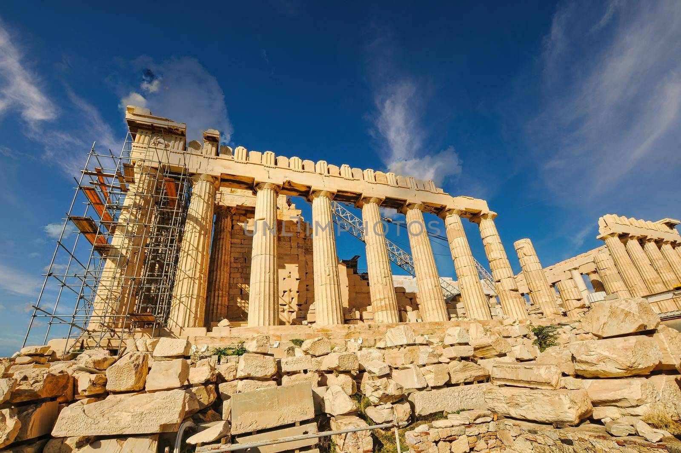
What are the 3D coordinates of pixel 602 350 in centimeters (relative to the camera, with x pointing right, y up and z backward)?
(457, -216, -536)

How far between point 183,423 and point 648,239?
36.6 metres

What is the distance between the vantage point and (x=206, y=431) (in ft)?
15.8

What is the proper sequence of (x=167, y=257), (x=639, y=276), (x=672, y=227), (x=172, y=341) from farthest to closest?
(x=672, y=227) → (x=639, y=276) → (x=167, y=257) → (x=172, y=341)

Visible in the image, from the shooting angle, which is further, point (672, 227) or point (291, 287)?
point (672, 227)

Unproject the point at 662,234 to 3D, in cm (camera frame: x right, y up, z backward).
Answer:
(2901, -69, -2766)

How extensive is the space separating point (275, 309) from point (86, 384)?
26.2 ft

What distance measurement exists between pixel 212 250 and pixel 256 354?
12009mm

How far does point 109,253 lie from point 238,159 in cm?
706

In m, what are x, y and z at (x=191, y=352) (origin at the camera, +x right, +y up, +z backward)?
(-3.75, -3.17, -7.70)

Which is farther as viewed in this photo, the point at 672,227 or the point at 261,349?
the point at 672,227

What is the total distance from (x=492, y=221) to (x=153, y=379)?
2087cm

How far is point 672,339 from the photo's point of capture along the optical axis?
213 inches

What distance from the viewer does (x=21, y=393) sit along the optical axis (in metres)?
4.61

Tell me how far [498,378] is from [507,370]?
369 millimetres

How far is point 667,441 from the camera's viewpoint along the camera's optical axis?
4.27 metres

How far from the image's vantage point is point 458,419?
5.95 m

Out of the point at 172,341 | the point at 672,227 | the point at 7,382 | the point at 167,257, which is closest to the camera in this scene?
the point at 7,382

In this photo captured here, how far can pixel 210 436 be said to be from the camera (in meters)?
4.71

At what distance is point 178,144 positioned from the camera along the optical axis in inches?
588

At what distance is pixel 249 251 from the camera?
18.9 m

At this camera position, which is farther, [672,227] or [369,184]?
[672,227]

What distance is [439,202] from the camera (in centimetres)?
1986
